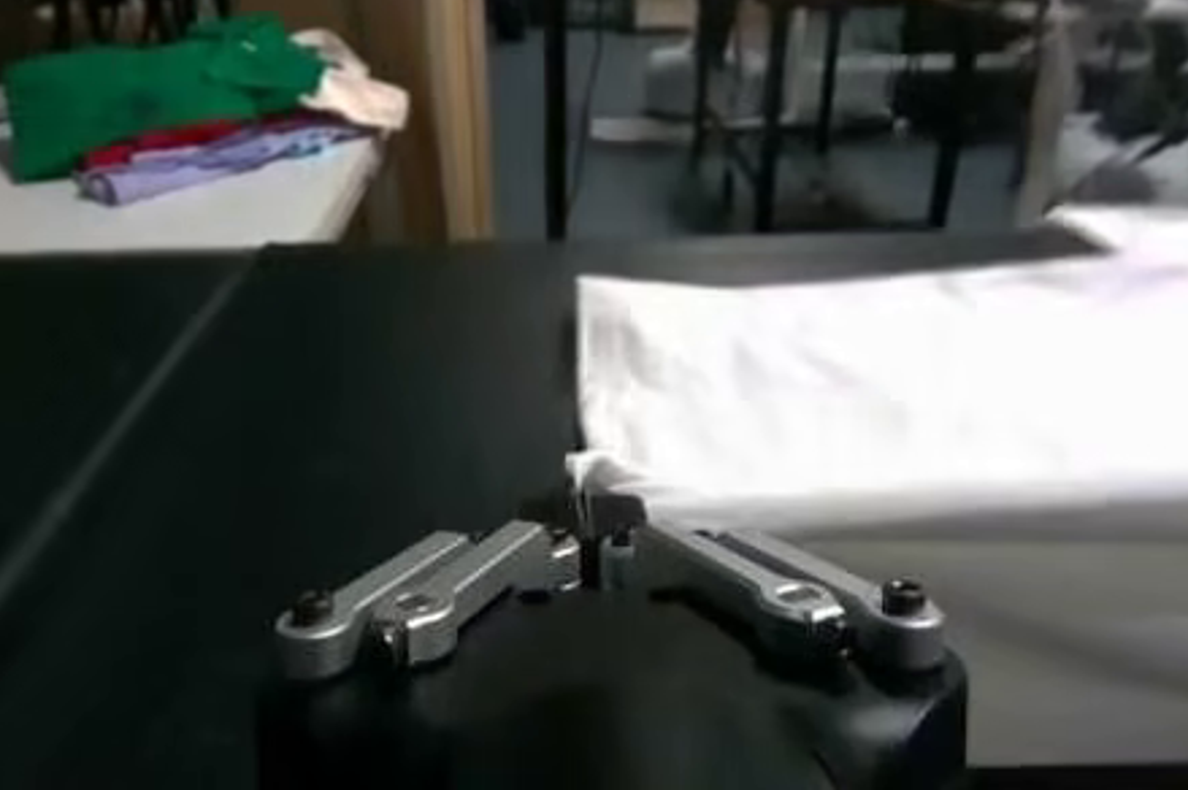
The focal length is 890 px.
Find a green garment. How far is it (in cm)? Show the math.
Pixel: (101, 93)
Edges: (12, 124), (320, 60)
Span in the image = √((320 − 12)² + (124 − 60)²) = 315 px
True span ≈ 28.4 cm
Distance from the camera = focal length × true span / span in the image = 890 × 28.4 / 315 = 80.2 cm
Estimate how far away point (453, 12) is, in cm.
178.8
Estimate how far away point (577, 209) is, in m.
2.94
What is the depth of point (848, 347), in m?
0.47
